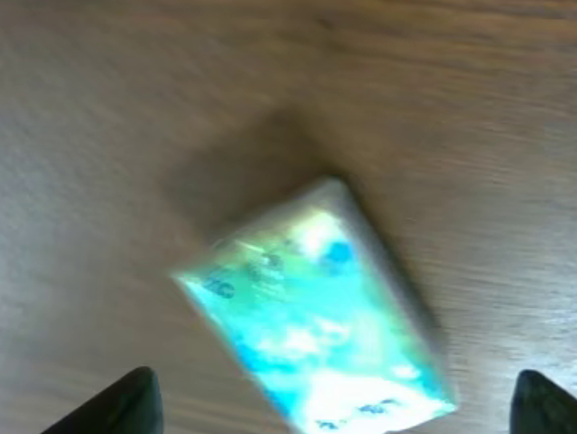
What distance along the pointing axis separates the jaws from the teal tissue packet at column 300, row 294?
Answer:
~5.2 cm
